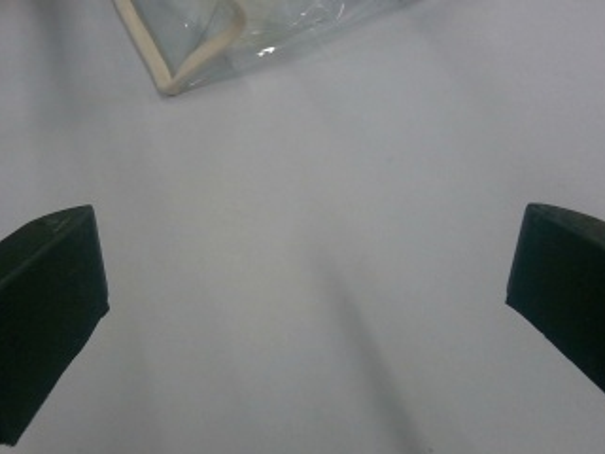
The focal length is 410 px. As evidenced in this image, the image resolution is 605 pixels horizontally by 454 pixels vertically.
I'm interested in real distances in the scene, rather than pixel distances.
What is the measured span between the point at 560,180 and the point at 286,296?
148mm

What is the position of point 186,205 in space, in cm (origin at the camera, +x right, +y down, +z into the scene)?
(-6.3, -1.2, 21.8)

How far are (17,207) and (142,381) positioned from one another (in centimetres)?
13.1

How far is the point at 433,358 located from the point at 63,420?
162 millimetres

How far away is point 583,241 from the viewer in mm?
76

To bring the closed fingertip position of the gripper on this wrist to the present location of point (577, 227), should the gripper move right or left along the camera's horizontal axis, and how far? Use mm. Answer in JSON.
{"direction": "right", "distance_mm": 48}

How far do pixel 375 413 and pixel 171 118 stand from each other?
196 mm

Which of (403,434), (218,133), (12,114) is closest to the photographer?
(403,434)

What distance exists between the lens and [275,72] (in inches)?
10.18

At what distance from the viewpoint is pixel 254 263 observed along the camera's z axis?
200 mm

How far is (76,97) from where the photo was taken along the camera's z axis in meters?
0.261

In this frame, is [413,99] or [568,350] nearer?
[568,350]

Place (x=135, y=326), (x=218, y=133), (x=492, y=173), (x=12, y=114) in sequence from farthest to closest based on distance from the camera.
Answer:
(x=12, y=114), (x=218, y=133), (x=492, y=173), (x=135, y=326)

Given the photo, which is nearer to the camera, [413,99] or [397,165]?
[397,165]

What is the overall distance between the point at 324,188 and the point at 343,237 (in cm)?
3.0

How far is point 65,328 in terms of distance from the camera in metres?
0.072

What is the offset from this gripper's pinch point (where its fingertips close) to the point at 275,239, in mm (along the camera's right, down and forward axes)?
(-16, 0, 93)

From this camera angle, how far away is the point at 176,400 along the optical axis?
0.571 ft

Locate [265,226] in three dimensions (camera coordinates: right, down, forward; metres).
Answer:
(-0.019, 0.000, 0.209)

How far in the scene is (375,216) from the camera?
208mm

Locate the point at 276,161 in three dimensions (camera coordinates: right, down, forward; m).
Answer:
(-0.014, -0.036, 0.227)

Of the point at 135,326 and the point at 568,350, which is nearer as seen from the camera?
the point at 568,350

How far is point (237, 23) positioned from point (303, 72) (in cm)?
4.9

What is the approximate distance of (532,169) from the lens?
0.706ft

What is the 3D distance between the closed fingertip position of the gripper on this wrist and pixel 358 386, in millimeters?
88

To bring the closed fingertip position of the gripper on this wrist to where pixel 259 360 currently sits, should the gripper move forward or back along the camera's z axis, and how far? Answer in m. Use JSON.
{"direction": "forward", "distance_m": 0.067}

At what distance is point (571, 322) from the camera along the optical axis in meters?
0.079
